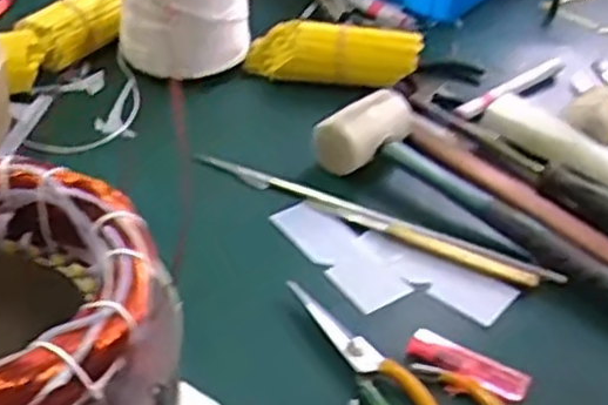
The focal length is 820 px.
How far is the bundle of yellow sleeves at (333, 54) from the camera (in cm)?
74.8
